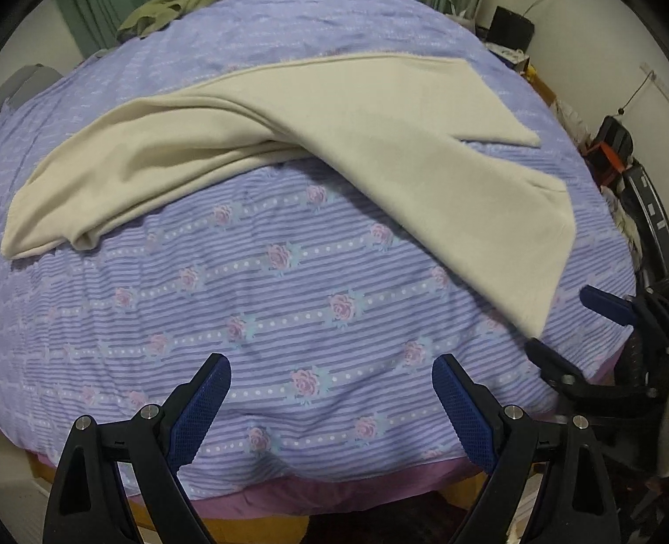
Check whether the distance from the camera to the pink sheet seen at (334, 488) exceeds 10 centimetres. (Y/N)
Answer:
Y
i need the depth for the purple flowered bedspread seen at (269, 317)
Answer:
20.2 centimetres
is the camera less than 40 centimetres away from the point at (293, 329)
(Y/N)
Answer:
Y
